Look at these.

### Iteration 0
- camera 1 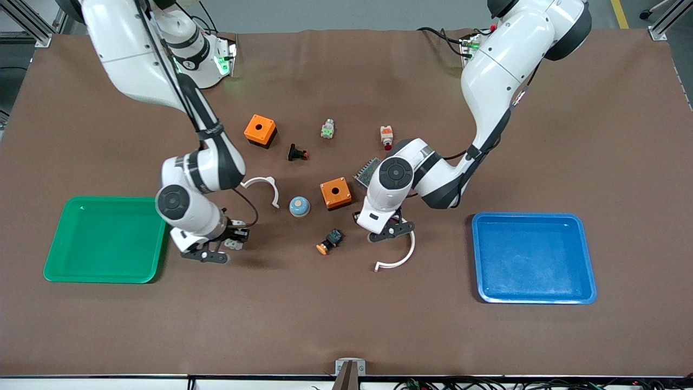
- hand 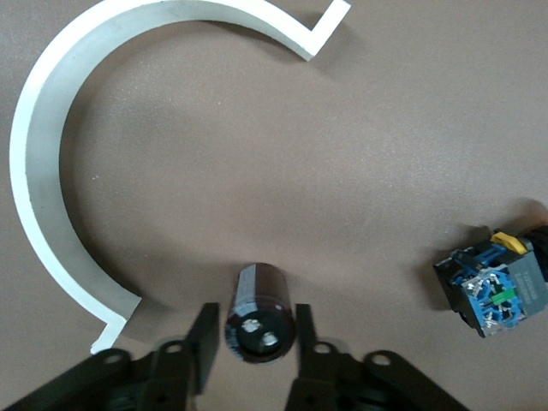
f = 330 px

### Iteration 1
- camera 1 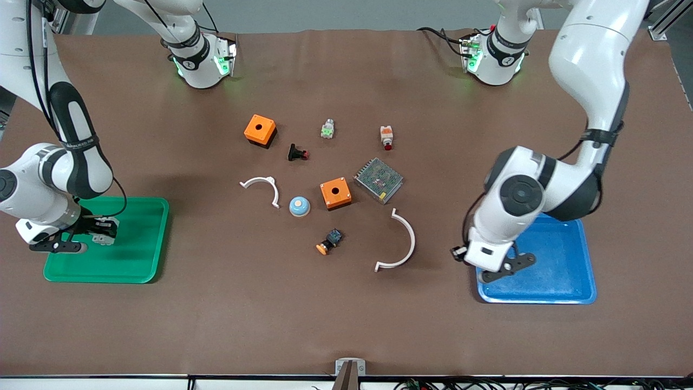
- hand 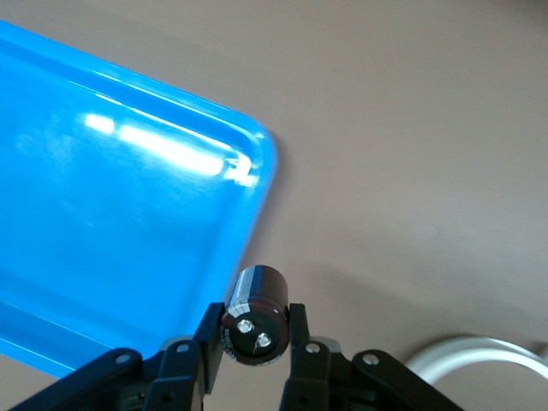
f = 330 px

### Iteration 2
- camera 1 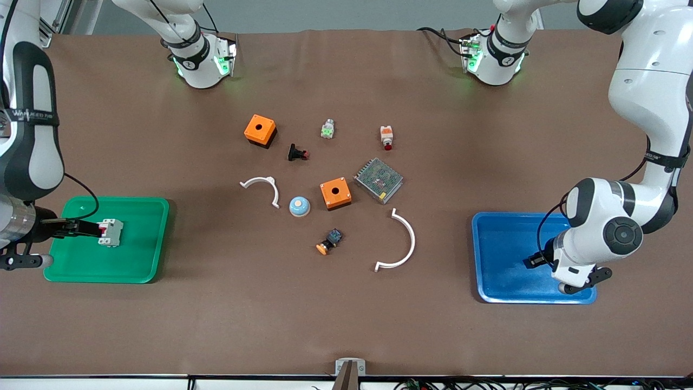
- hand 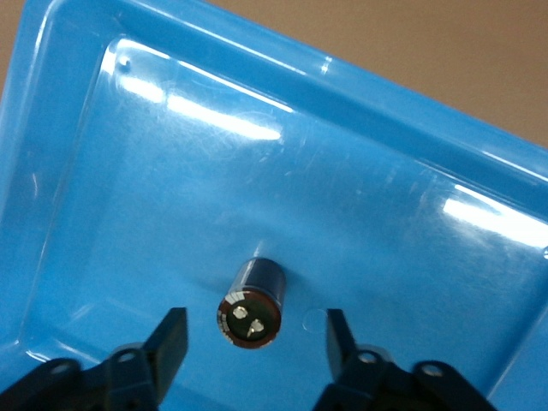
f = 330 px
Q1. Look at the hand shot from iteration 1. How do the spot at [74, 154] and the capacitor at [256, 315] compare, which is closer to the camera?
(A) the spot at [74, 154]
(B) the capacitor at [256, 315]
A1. (B)

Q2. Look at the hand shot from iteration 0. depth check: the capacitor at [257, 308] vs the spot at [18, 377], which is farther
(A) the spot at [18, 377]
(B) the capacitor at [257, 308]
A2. (A)

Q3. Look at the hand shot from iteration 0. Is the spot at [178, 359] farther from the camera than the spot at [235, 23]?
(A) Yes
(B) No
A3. (B)

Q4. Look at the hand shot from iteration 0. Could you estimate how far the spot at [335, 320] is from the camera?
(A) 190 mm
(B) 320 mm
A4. (A)

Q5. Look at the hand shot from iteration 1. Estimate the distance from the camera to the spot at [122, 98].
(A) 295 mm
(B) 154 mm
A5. (A)

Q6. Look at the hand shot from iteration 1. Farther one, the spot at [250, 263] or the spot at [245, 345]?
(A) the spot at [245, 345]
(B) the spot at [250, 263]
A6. (B)

